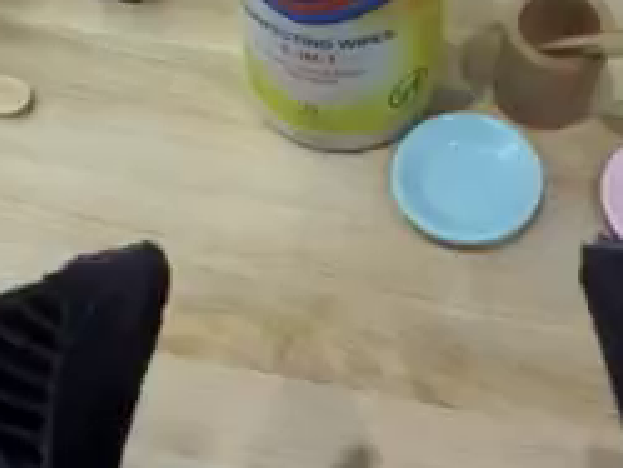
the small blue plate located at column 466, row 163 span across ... 7.8 centimetres.
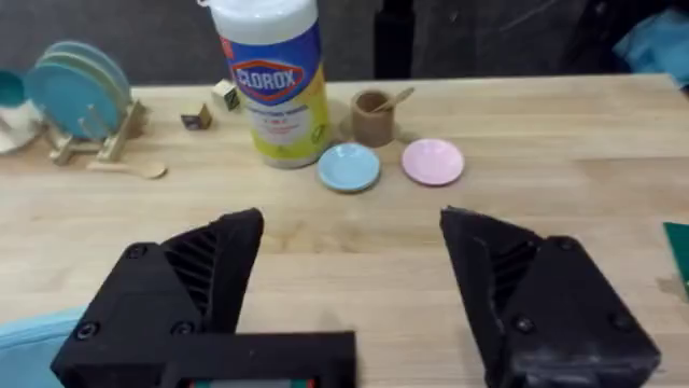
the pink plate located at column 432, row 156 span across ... 7.9 centimetres.
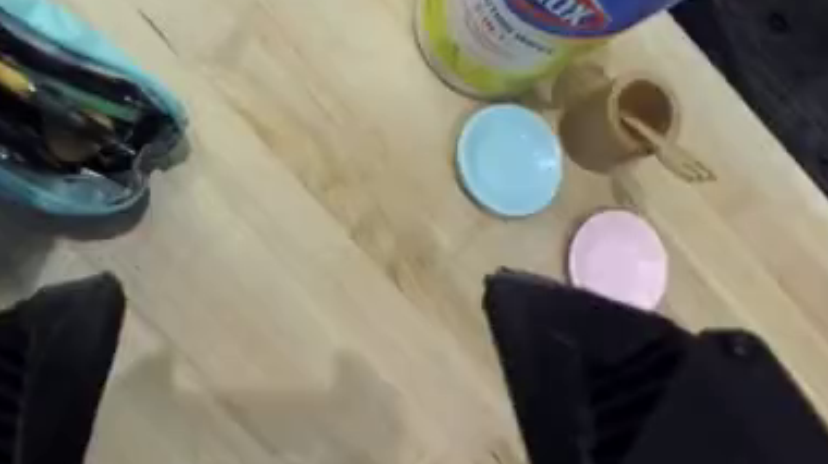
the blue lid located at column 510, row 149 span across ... 7.5 centimetres.
